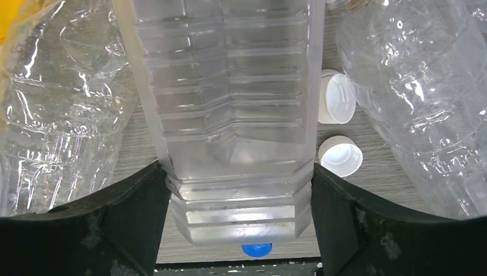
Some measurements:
Q1. In this photo, is the blue cap seen at (256, 250) on the left or the right side of the gripper?
A1. Right

Q2. what's the camera-frame offset from the white cap seen at (340, 155) to the bottle seen at (411, 44) (left/right, up/down, forward/back)? Round it.
A2. Right by 0.01 metres, up by 0.06 metres and back by 0.07 metres

Q3. To land on the white cap seen at (340, 155), should the blue cap seen at (256, 250) move up or down on screen?
A3. Up

